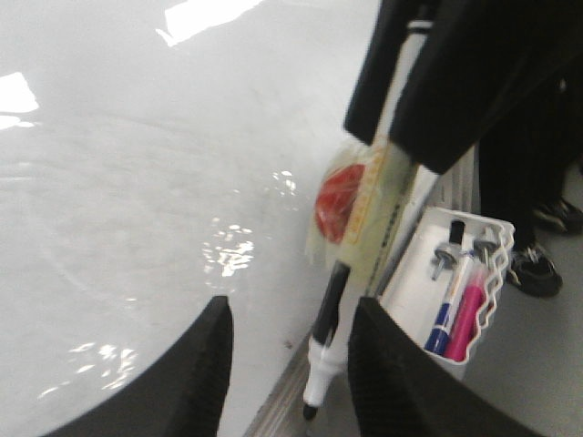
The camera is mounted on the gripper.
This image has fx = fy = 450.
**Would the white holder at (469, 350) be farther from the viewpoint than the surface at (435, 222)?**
no

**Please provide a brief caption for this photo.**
Gripper beside a glossy white surface

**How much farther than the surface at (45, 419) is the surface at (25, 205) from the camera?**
2.3 cm

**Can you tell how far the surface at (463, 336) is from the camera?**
39.1 cm

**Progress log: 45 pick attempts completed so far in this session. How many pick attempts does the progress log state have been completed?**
45 pick attempts

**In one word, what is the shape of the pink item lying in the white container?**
Cylindrical

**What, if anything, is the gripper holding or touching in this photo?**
The gripper is holding a pale, pen-shaped object with a dark band near its lower end.

